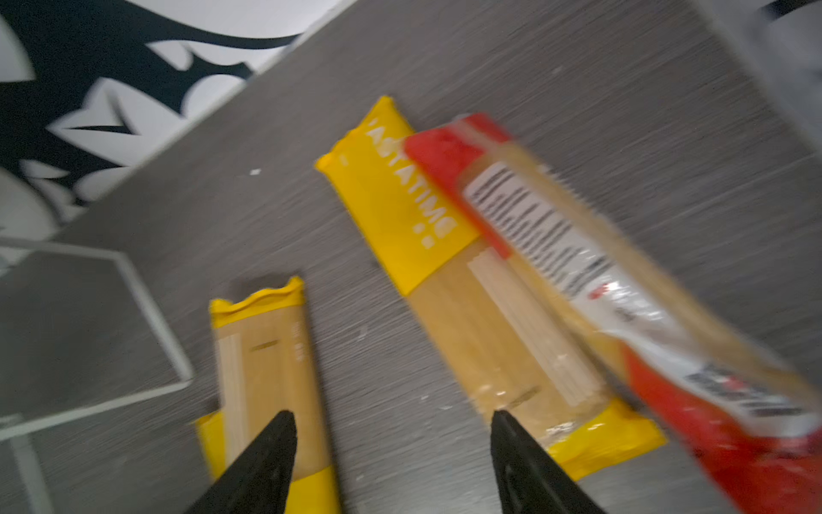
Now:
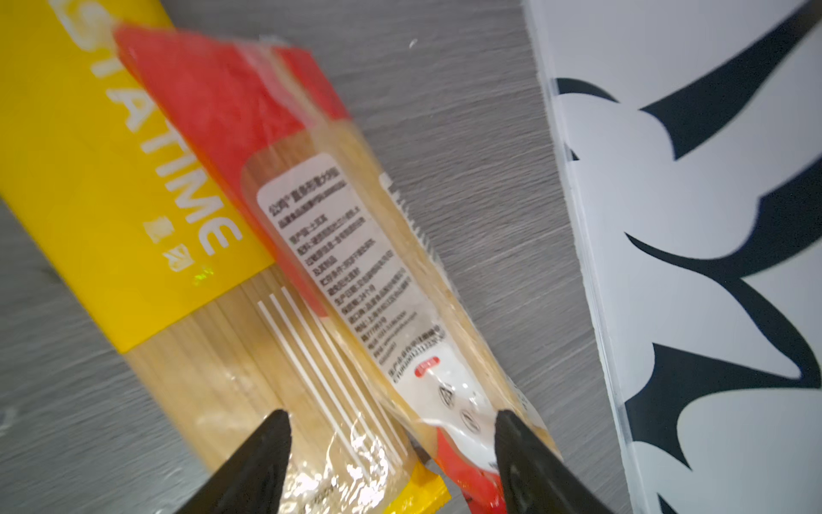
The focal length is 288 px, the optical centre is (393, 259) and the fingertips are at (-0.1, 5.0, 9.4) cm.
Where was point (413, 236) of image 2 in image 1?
[572, 199]
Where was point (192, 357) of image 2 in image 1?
[437, 297]
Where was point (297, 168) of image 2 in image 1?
[483, 173]
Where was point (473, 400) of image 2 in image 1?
[654, 318]
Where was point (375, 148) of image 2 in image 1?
[535, 151]
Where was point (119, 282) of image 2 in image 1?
[403, 258]
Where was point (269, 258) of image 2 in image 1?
[473, 234]
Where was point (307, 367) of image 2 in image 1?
[503, 302]
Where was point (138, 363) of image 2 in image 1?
[412, 302]
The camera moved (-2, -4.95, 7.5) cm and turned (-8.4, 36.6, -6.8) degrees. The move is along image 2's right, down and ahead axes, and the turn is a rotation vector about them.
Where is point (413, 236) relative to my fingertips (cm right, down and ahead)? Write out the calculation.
Same point in image 1: (572, 199)
Lens distortion: small
Without the rotation = (572, 199) rotated by (8.4, -36.6, 6.8) degrees = (379, 174)
Disparity in y = 174 - 236 = -62 px
Pixels from centre = 174 - 259 = -85 px
Depth = (focal length * move down - pixels from centre * move ahead) / disparity = (288 * (-4.95) - (-85) * 7.5) / (-62) = (-1425.6 - (-637.5)) / (-62) = -788.1 / (-62) = 12.7 cm
Right of the camera = (x - centre x) * depth / focal length = (413 - 393) * 12.7 / 288 = 0.9 cm
Down from the camera = (y - centre y) * depth / focal length = (236 - 259) * 12.7 / 288 = -1.0 cm
From the fingertips = (right, down, depth) - fingertips = (0.9, -1.0, 12.7) - (-0.1, 5.0, 9.4) = (1.0, -6.0, 3.3) cm
Would closing now pinch that exact spot? no
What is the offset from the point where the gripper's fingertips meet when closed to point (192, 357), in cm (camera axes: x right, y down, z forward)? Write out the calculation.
Same point in image 1: (437, 297)
Lens distortion: small
Without the rotation = (437, 297) rotated by (8.4, -36.6, 6.8) degrees = (238, 248)
Disparity in y = 248 - 357 = -109 px
Pixels from centre = 248 - 259 = -11 px
Depth = (focal length * move down - pixels from centre * move ahead) / disparity = (288 * (-4.95) - (-11) * 7.5) / (-109) = (-1425.6 - (-82.5)) / (-109) = -1343.1 / (-109) = 12.3 cm
Right of the camera ≈ -8.5 cm
Down from the camera ≈ 3.9 cm
From the fingertips = (right, down, depth) - fingertips = (-8.5, 3.9, 12.3) - (-0.1, 5.0, 9.4) = (-8.4, -1.1, 2.9) cm
Would closing now pinch that exact spot? no
